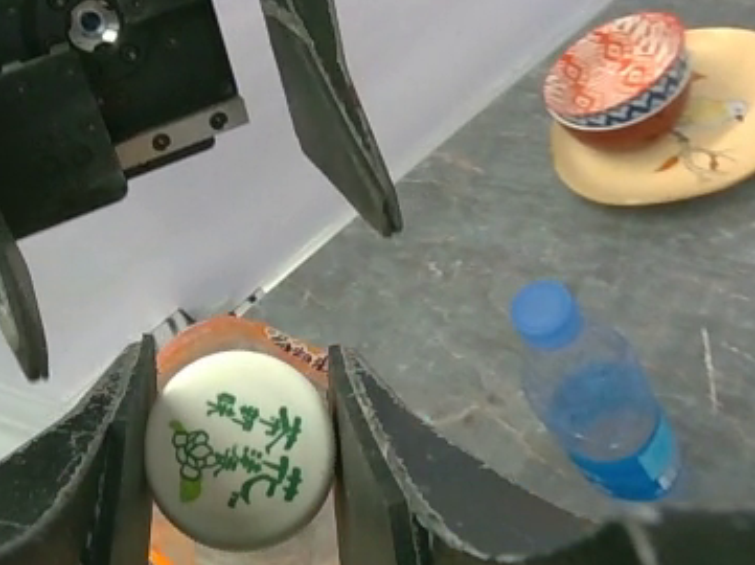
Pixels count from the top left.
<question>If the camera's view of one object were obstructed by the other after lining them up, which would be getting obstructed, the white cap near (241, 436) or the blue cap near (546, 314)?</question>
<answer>the blue cap</answer>
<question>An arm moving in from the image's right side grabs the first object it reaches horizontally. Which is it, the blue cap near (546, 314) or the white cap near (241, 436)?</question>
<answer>the blue cap</answer>
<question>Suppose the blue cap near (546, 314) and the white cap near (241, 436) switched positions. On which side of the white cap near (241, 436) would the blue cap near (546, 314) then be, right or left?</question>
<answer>left</answer>
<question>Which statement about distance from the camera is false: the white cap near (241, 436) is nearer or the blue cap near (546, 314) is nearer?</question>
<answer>the blue cap is nearer</answer>
